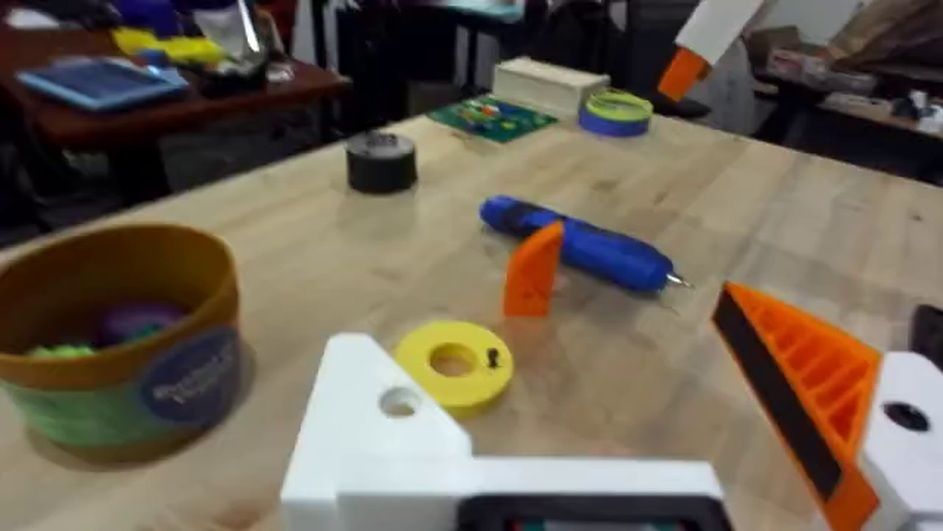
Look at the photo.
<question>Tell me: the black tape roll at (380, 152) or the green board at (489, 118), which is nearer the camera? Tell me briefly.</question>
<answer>The black tape roll is in front.</answer>
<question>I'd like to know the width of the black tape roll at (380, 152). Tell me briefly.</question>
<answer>Around 0.078 meters across.</answer>
